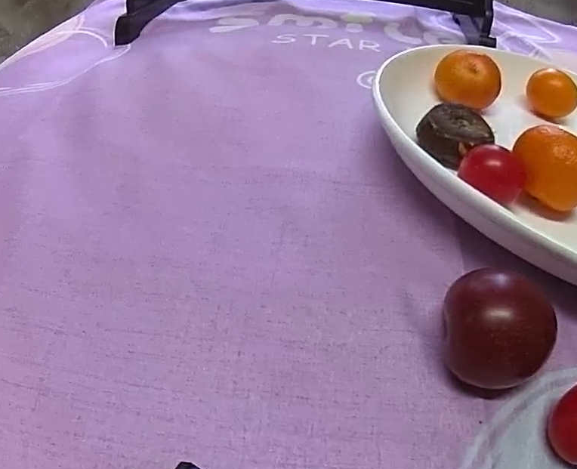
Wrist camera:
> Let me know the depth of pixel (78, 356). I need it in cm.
15.7cm.
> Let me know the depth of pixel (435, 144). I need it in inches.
8.8in.
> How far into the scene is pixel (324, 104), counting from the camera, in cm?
28.7cm.
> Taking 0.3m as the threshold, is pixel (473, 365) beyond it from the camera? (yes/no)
No.
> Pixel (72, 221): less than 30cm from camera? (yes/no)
Yes.
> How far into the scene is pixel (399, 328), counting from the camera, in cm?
16.4cm.
